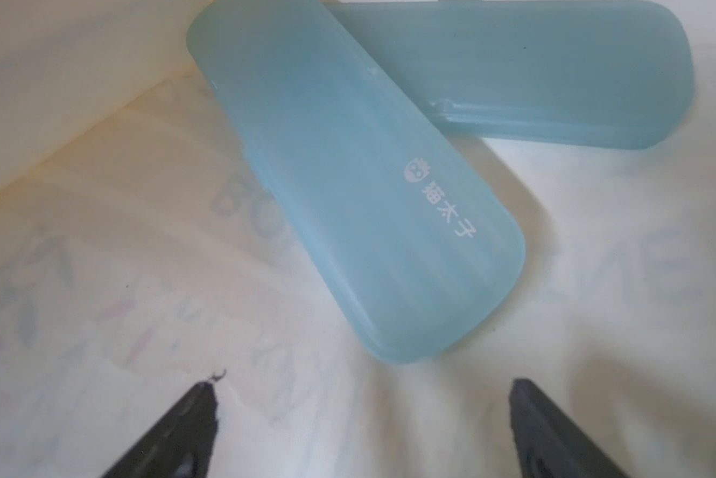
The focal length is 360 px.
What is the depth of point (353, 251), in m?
0.15
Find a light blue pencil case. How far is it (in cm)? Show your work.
Location: (405, 228)
Opposite edges: (281, 206), (421, 112)
Apparent size = sqrt((421 - 281)^2 + (206 - 112)^2) = 169 px
Actual size ≈ 7.2 cm
Depth = focal length * actual size / apparent size = 360 * 7.2 / 169 = 15.3 cm
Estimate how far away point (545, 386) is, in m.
0.16
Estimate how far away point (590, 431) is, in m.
0.16
